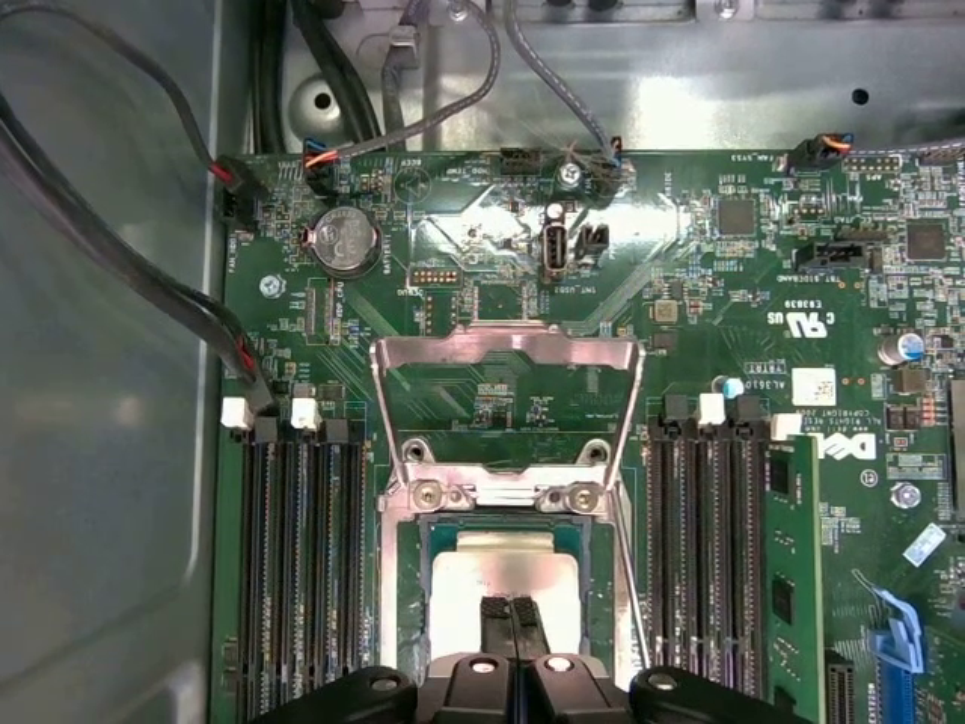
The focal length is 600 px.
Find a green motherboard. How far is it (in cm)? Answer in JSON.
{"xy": [792, 302], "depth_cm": 18.4}
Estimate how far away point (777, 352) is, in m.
0.183
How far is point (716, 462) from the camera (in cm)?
17.7
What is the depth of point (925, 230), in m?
0.184
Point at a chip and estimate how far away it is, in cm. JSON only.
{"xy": [926, 237], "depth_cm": 18.4}
